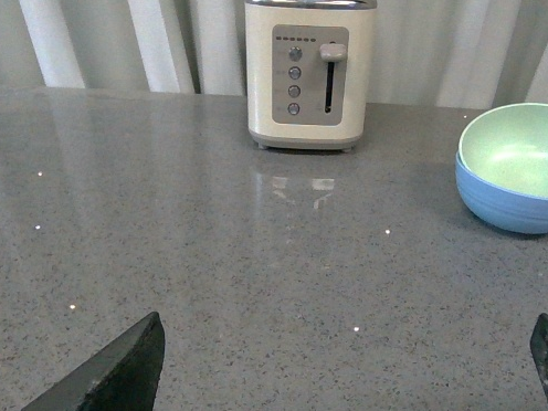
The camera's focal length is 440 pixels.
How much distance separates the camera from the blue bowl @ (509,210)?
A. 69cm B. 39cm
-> B. 39cm
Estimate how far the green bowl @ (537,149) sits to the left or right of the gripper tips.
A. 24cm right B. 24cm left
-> A. 24cm right
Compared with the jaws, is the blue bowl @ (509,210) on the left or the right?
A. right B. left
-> A. right
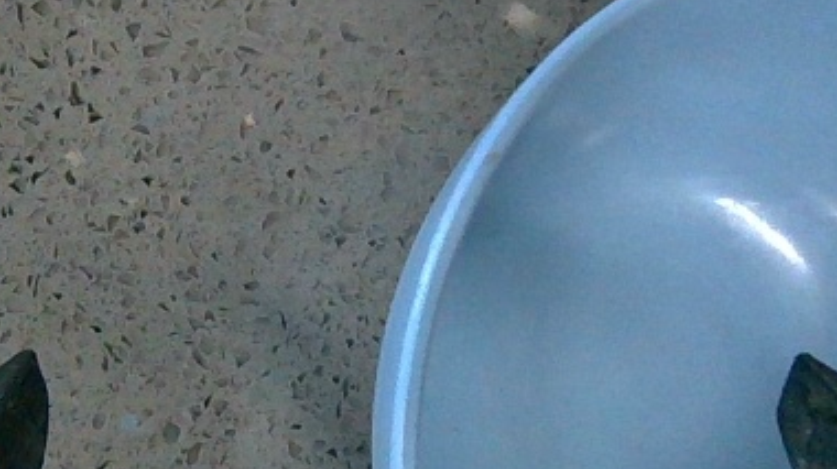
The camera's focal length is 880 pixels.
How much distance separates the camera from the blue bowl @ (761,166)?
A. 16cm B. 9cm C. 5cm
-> A. 16cm
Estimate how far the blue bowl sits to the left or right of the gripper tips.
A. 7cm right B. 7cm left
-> A. 7cm right
